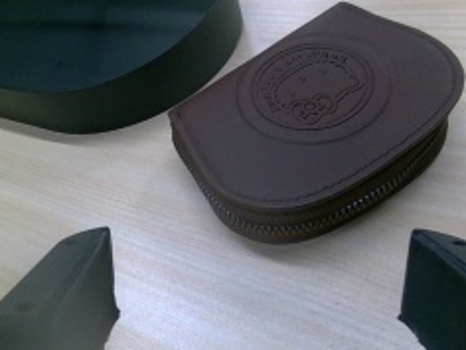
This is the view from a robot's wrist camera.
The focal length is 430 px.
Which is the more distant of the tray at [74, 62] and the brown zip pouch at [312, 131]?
the tray
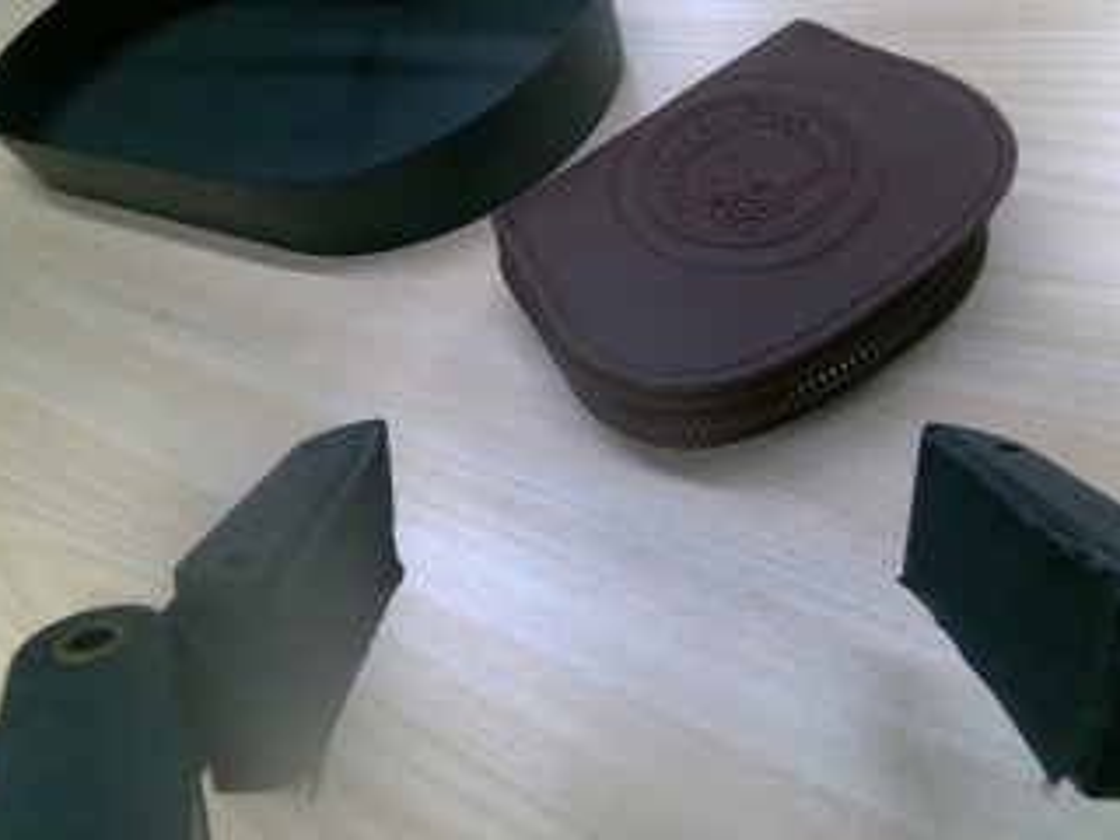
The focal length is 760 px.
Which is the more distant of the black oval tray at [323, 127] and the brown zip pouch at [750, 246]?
the black oval tray
